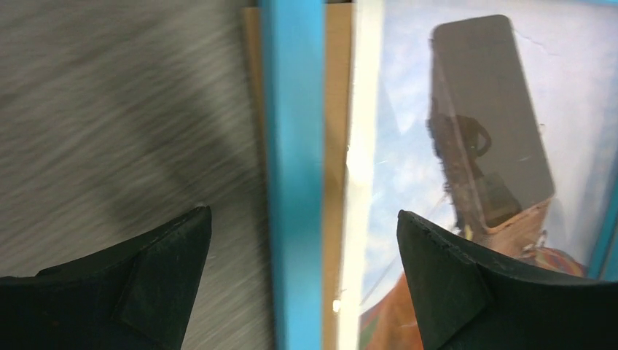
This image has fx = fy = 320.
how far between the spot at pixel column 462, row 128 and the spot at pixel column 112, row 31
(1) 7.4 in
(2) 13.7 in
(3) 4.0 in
1
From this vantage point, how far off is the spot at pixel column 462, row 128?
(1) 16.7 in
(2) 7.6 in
2
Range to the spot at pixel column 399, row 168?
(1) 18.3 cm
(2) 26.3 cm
1
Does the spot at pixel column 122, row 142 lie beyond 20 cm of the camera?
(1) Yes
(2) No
2
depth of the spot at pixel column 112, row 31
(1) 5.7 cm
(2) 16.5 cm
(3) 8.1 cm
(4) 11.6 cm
4
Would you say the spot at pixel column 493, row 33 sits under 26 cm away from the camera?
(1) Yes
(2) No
1
